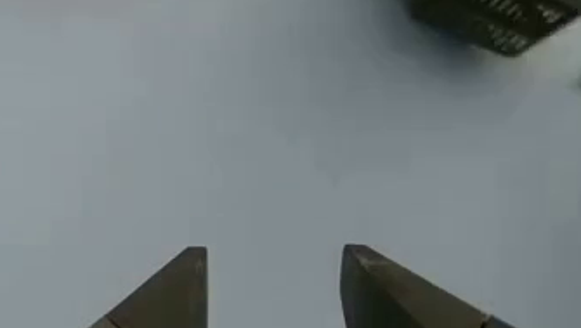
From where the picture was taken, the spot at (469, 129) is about 0.37 m away.
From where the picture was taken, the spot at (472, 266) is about 0.31 m away.
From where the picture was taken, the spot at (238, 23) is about 0.38 m away.
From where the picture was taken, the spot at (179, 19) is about 0.37 m away.
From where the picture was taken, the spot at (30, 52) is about 0.33 m away.
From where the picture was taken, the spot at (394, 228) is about 0.31 m away.
